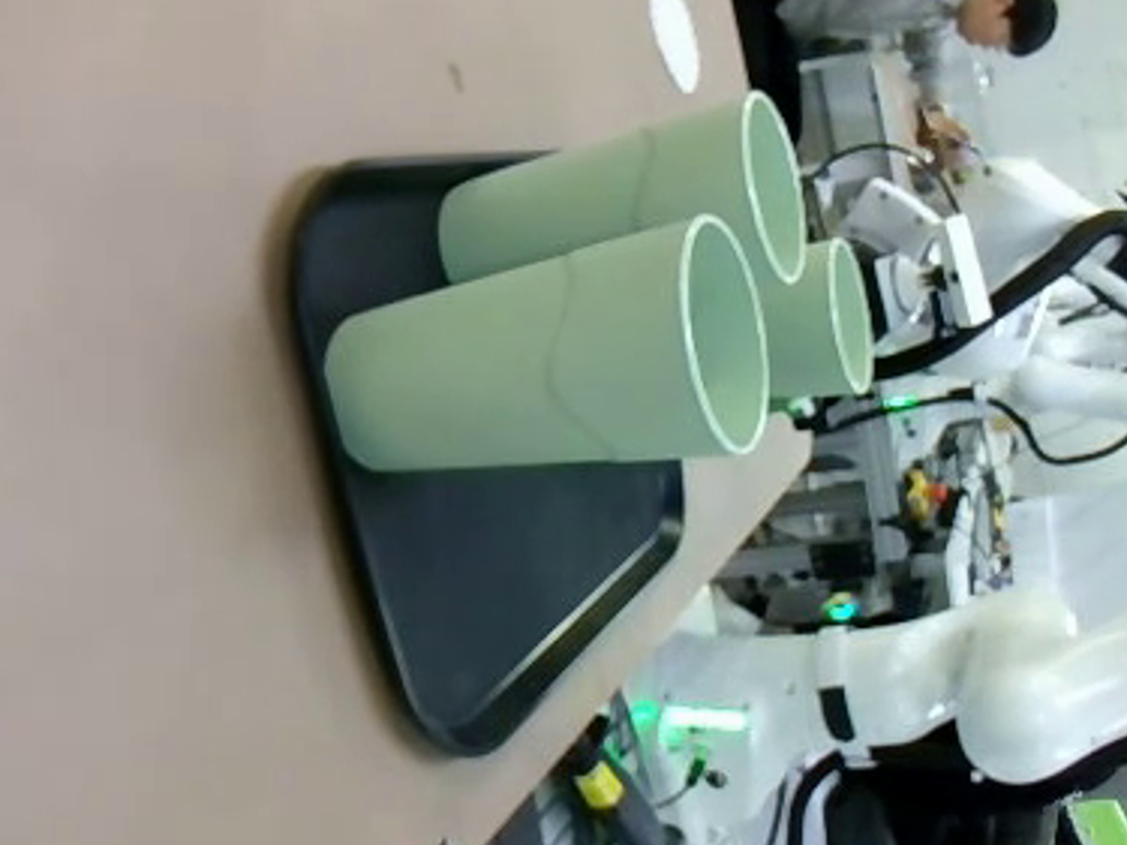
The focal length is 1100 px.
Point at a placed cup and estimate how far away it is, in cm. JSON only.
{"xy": [623, 347], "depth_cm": 35.5}
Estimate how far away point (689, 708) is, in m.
0.963
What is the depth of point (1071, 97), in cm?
486.3
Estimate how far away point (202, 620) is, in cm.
34.0
